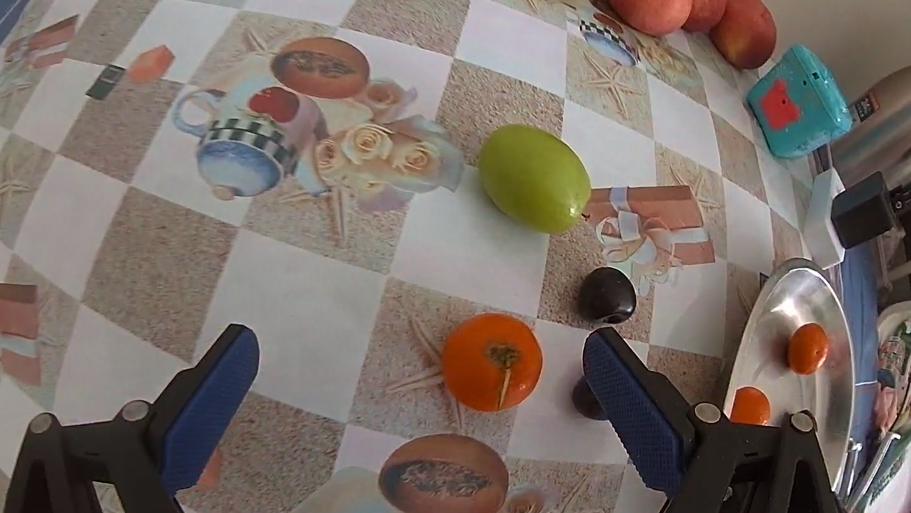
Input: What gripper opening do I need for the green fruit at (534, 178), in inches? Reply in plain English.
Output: The green fruit at (534, 178) is roughly 1.9 in across.
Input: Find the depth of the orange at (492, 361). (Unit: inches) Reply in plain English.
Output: Looking through the camera, the orange at (492, 361) is about 4.7 in away.
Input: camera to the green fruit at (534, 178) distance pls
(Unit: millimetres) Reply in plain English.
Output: Measured from the camera, the green fruit at (534, 178) is 147 mm away.
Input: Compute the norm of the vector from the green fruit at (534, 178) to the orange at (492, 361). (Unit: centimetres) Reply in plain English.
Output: In the real scene, the green fruit at (534, 178) and the orange at (492, 361) are separated by 7.1 cm, point to point.
